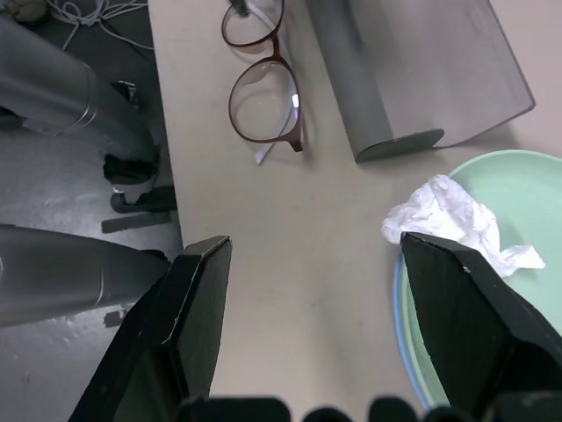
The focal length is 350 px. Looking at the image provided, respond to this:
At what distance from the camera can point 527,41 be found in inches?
11.44

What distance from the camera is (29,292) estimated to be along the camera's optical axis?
32.5cm

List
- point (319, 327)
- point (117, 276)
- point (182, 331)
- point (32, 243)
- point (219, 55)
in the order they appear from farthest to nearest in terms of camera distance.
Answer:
point (117, 276)
point (32, 243)
point (219, 55)
point (319, 327)
point (182, 331)

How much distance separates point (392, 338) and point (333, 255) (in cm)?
6.0

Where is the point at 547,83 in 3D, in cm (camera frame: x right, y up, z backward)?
(22.1, 10.6, -28.2)

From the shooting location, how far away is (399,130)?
0.245 metres

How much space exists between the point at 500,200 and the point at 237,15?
22.0 cm

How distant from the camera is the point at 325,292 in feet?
0.677

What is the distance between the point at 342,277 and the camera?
21.1 cm

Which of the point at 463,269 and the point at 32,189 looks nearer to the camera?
the point at 463,269

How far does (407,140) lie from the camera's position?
218mm

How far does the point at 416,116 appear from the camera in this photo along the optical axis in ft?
0.822

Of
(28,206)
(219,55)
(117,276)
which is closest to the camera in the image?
(219,55)

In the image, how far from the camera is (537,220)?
0.760 feet

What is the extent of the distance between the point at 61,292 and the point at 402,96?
36.7 centimetres

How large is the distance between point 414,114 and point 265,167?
11.8cm

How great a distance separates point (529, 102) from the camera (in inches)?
8.40

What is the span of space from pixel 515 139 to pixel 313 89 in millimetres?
161

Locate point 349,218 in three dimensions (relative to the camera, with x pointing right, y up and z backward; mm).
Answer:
(46, -4, -222)

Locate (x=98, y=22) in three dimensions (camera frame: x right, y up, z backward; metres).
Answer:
(-0.482, 0.512, -0.918)

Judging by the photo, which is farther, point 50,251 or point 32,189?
point 32,189

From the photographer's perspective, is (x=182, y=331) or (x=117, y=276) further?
(x=117, y=276)

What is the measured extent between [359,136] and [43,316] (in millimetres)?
358
